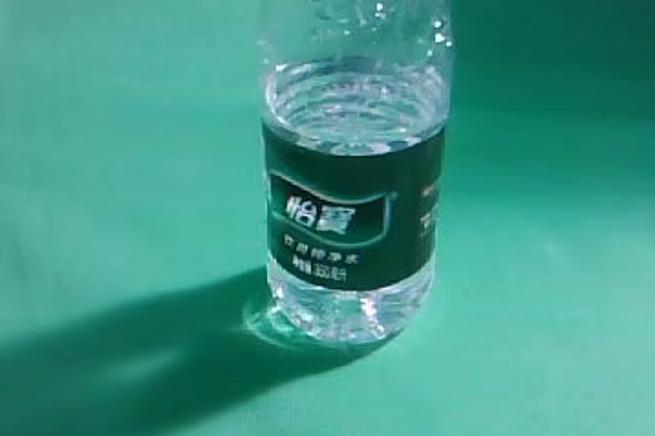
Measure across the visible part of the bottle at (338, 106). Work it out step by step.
Physical size: about 5.8 cm
Edge pixels: (261, 104), (449, 110)
Size in the image = sqrt((449 - 261)^2 + (110 - 104)^2) = 188 px
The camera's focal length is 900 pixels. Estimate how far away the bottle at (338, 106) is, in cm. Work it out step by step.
Distance = focal length * physical size / size in the image = 900 * 5.8 / 188 = 27.8 cm
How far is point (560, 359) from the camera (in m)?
0.318
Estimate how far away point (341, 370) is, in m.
0.311
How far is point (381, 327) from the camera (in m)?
0.318
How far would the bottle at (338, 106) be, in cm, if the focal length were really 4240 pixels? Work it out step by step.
Distance = focal length * physical size / size in the image = 4240 * 5.8 / 188 = 130.8 cm
